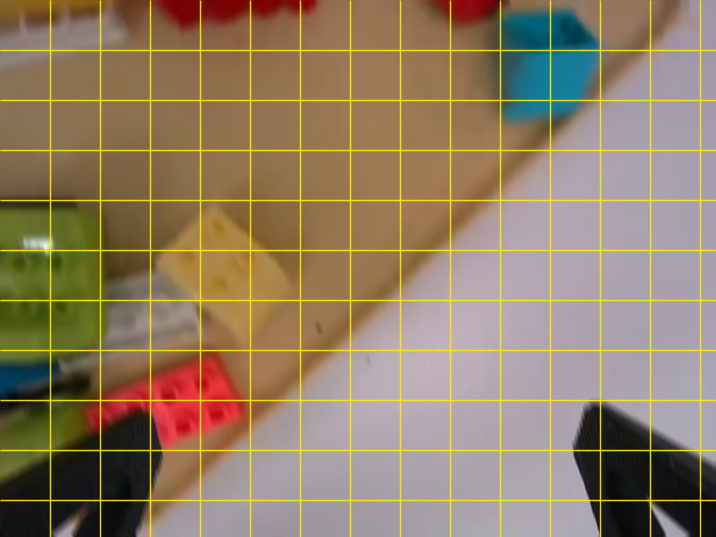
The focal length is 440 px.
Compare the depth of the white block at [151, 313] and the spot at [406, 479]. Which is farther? The spot at [406, 479]
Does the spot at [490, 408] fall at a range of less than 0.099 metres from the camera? No
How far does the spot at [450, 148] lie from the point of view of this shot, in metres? 0.201 metres
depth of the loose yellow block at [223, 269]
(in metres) 0.178 metres
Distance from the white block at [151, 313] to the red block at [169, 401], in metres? 0.042 metres
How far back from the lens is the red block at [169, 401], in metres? 0.200 metres
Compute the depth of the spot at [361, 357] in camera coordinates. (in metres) 0.216 metres
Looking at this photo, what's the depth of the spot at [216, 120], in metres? 0.193 metres
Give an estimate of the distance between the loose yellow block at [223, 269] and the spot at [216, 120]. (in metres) 0.069 metres
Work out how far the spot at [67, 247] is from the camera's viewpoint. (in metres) 0.163 metres
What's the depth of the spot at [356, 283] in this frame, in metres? 0.208 metres
